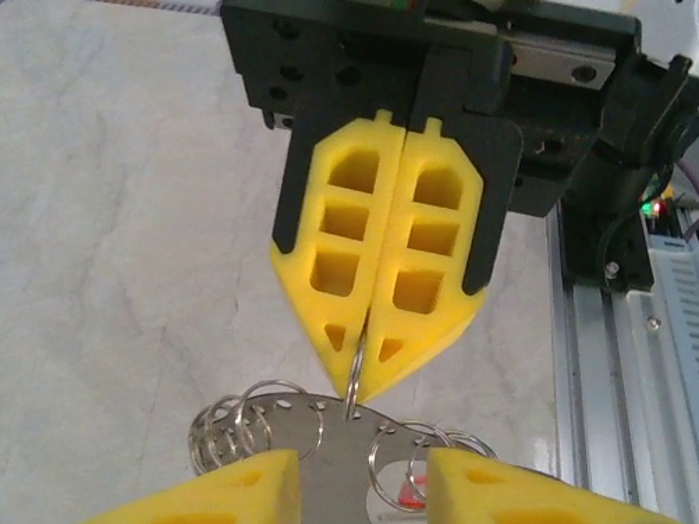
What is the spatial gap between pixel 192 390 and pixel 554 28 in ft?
1.032

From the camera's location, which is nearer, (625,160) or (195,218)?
(625,160)

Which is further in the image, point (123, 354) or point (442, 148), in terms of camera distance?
point (123, 354)

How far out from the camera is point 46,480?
1.063 ft

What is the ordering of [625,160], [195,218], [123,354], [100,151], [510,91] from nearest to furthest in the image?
[510,91], [123,354], [625,160], [195,218], [100,151]

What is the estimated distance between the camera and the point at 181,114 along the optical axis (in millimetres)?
574

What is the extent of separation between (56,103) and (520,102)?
57.4cm

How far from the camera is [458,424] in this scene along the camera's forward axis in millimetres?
353

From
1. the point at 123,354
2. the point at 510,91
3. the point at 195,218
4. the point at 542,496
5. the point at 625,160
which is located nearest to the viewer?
the point at 542,496

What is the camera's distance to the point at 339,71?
132mm

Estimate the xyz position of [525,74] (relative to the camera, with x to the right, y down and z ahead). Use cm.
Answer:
(4.6, -4.8, 14.1)

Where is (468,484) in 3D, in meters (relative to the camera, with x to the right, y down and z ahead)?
(0.017, 0.031, 0.075)

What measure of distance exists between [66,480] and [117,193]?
258 millimetres

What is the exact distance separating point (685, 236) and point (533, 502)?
48.9 cm

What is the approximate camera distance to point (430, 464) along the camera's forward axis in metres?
0.087

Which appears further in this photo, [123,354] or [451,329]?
[123,354]

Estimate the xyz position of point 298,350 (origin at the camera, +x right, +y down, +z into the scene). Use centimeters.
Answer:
(-3.6, 6.3, 38.8)

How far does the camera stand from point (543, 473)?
328 millimetres

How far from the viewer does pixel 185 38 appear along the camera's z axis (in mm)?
682

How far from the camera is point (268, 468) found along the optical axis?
3.18 inches

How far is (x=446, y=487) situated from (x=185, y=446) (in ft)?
0.984

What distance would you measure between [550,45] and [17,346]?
0.395 metres

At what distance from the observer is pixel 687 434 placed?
13.83 inches
